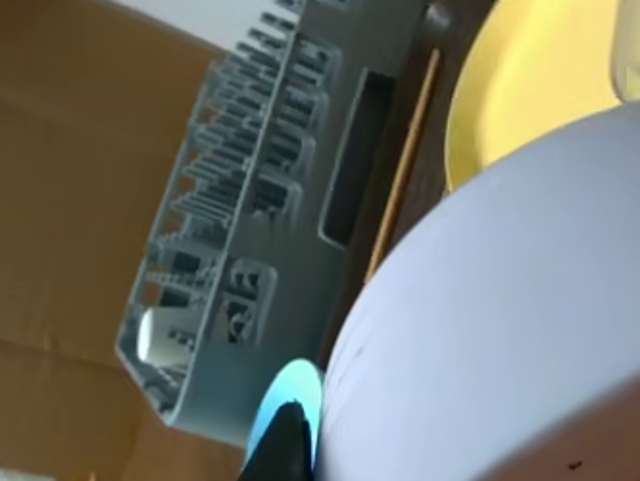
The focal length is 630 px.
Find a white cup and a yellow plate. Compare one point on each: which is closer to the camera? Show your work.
White cup: pixel (168, 324), depth ~ 64.4 cm
Yellow plate: pixel (535, 83), depth ~ 34.4 cm
Comparison: 34.4 < 64.4
Closer: yellow plate
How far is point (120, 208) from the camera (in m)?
1.087
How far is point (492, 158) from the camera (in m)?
0.354
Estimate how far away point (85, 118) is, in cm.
107.2
